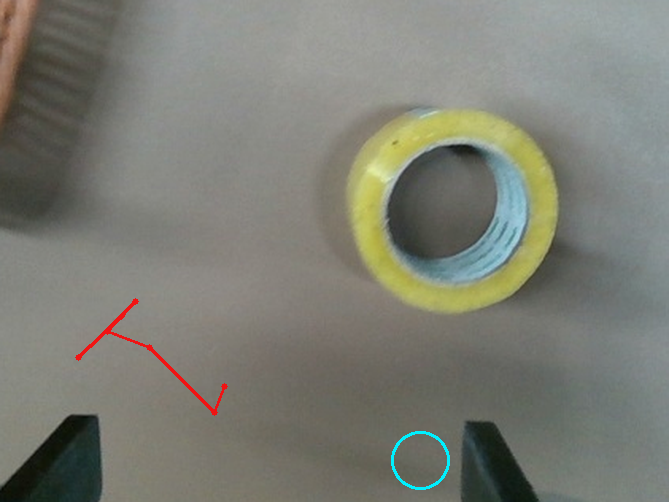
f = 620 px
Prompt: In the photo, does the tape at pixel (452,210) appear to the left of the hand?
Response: no

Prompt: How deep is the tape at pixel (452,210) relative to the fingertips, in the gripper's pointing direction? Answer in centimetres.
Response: 21.8 cm

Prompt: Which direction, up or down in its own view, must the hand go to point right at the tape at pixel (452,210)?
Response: up

